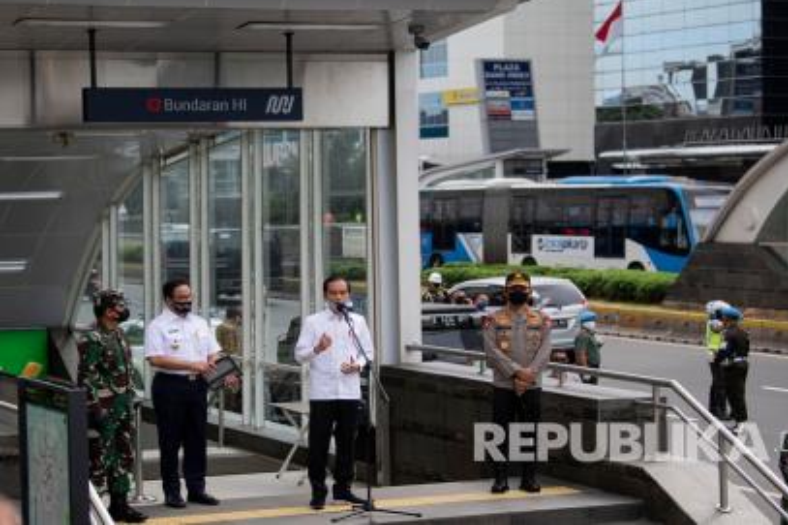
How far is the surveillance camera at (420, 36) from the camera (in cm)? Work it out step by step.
Edge pixels: (414, 23), (424, 50)
True size ≈ 24.2 cm
Size in pixels = √((424 − 414)² + (50 − 23)²) = 29 px
Focal length ≈ 1750 px
Distance from the camera = focal length × true size ÷ size in pixels = 1750 × 24.2 ÷ 29 = 1460.3 cm
